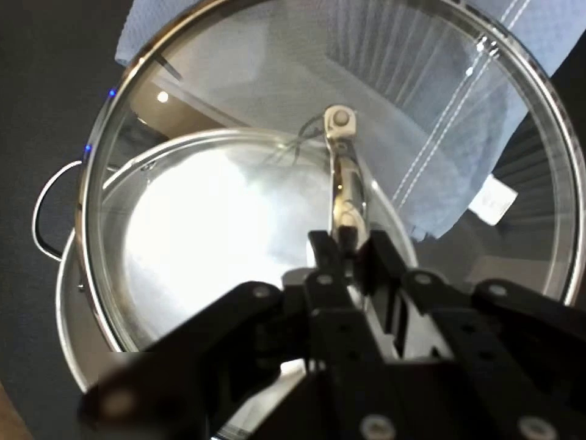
Does the spot at pixel (49, 215) lie farther from the camera than the spot at pixel (369, 419)?

yes

Distance from the spot at pixel (49, 215) to the spot at pixel (116, 27) in cm?

17.7

Nearer to camera: the spot at pixel (116, 27), or the spot at pixel (356, 263)?

spot at pixel (356, 263)

Find the distance between the spot at pixel (415, 209) and the spot at pixel (356, 263). Answer in cm.

26.0

What is the depth value of the spot at pixel (569, 91) in cm?

41.0

Could you estimate how far the spot at pixel (44, 231) is from the camera in cm?

40.2

For this image, determine the depth of the spot at pixel (415, 209). Answer in cm.

40.7

